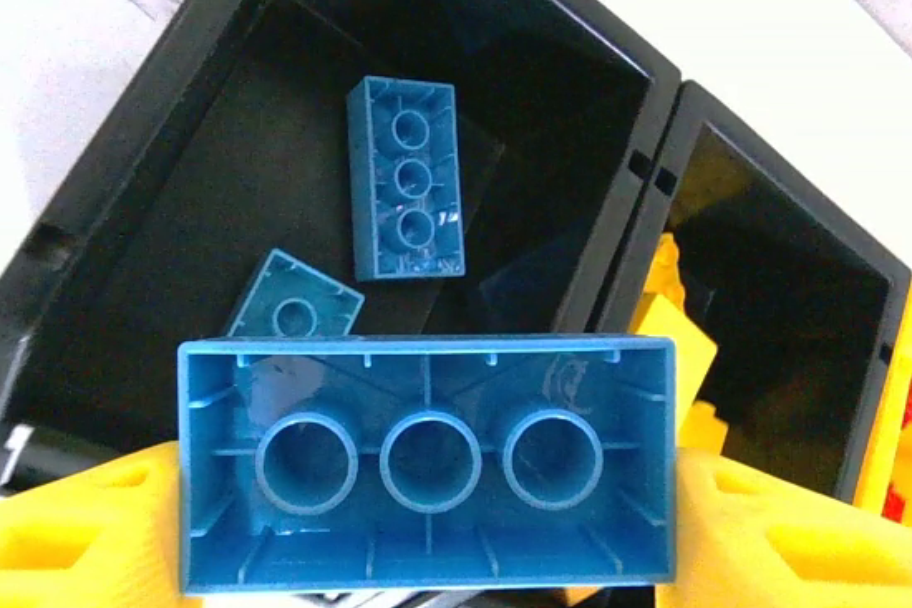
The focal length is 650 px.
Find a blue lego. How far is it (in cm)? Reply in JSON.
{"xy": [425, 463], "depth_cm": 9.3}
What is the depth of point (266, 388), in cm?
9.1
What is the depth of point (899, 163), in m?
0.36
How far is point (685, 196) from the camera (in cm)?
23.0
